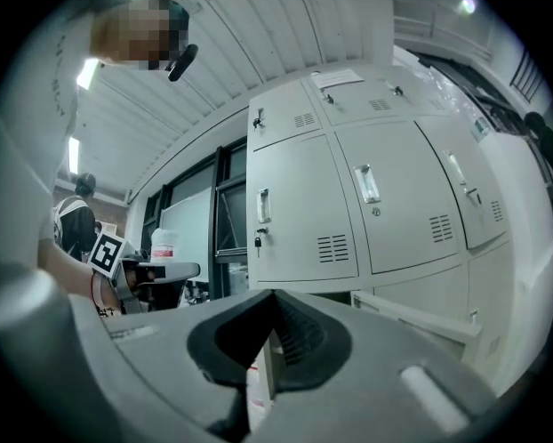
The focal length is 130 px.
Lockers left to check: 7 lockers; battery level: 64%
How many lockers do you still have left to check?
You have 7 lockers left to check.

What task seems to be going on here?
You seem to be reaching into or handling something at a metal locker cabinet with an open lower door.

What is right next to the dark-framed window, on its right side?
A light grey metal locker cabinet stands next to the window.

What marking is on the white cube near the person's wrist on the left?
The cube has a black and white square marker pattern on it.

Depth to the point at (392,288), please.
Around 23.0 centimetres

